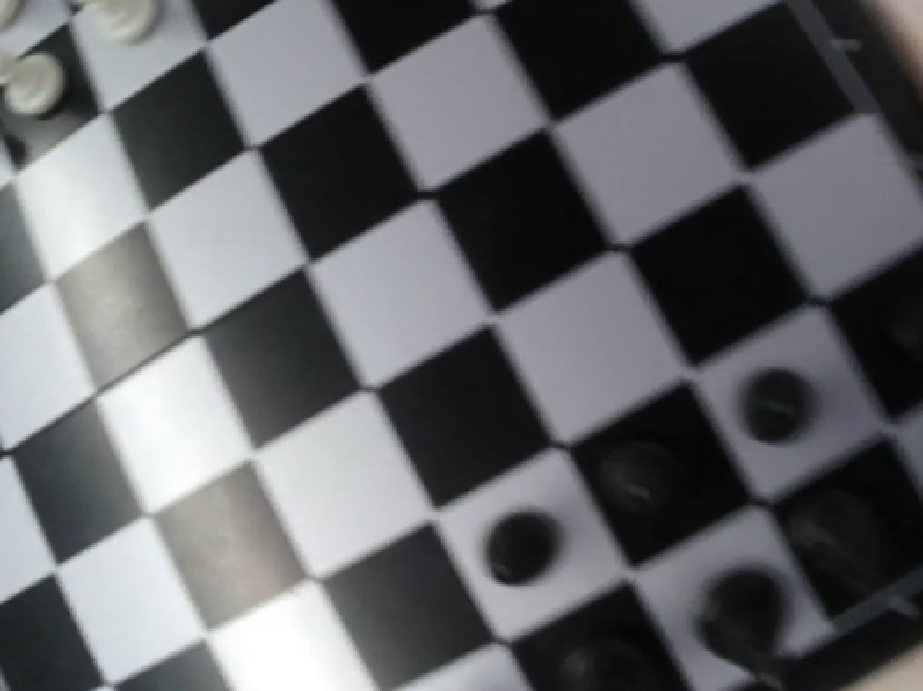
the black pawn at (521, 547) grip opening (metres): 0.015
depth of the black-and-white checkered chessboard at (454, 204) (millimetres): 199
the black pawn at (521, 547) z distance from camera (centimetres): 18.7
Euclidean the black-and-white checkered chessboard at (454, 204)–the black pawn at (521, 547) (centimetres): 7.6
